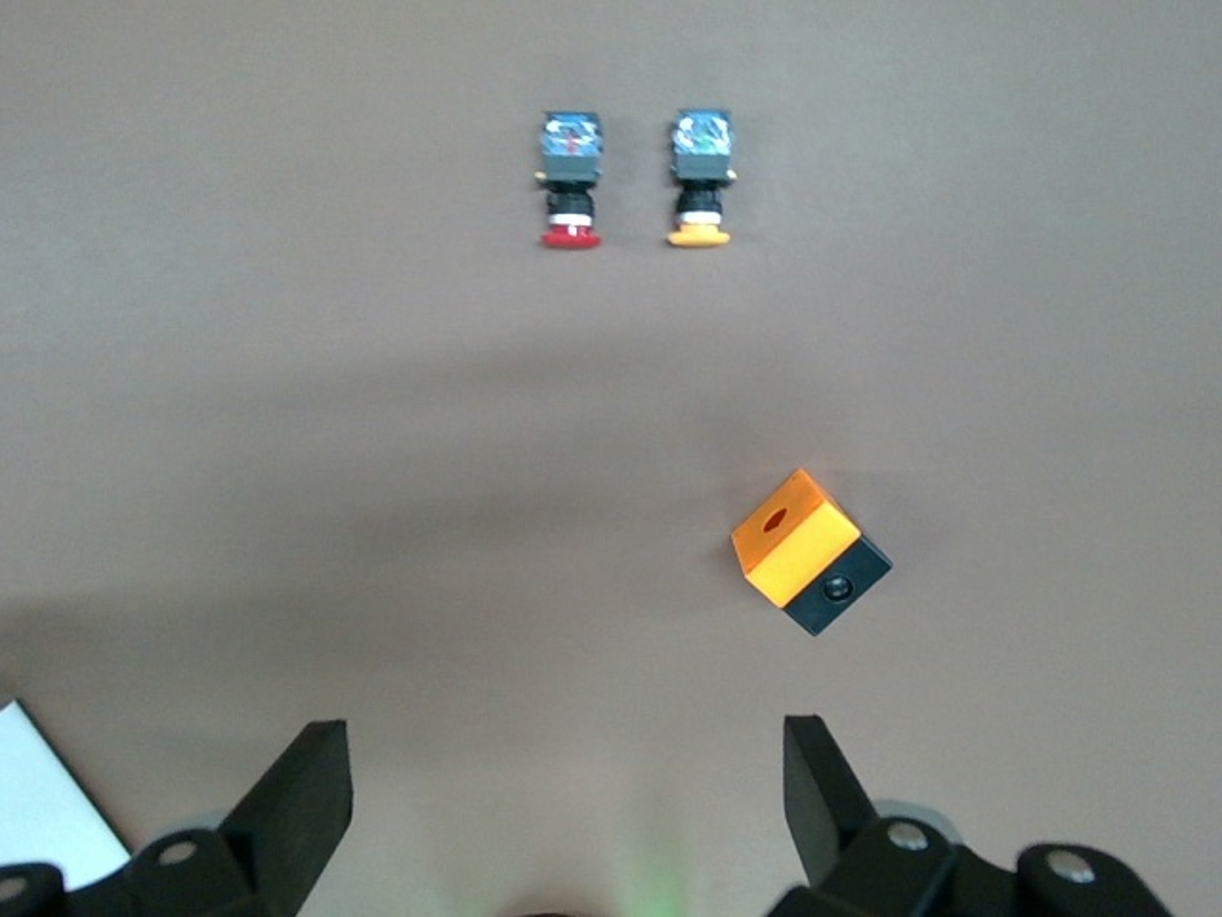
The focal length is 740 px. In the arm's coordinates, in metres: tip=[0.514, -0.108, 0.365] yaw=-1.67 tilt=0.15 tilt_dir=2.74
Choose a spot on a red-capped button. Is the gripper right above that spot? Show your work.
Red-capped button: at (569, 184)
Where the gripper would land: (618, 409)
Error right in the picture ≈ -0.027 m
Error up in the picture ≈ 0.148 m
Picture right, in the arm's axes = (cos(yaw), sin(yaw)) = (cos(-1.67), sin(-1.67)) = (-0.099, -0.995)
Picture up, in the arm's axes = (-sin(yaw), cos(yaw)) = (0.995, -0.099)
Move = error right × picture right + error up × picture up = -0.027 × (-0.099, -0.995) + 0.148 × (0.995, -0.099) = (0.150, 0.012) m
Goal = tip + move = (0.514, -0.108) + (0.150, 0.012) = (0.664, -0.096) m
Length of the move = √(0.150² + 0.012²) = 0.150 m
Lined up (within 0.02 m)? 0.150 ≥ 0.02, so no
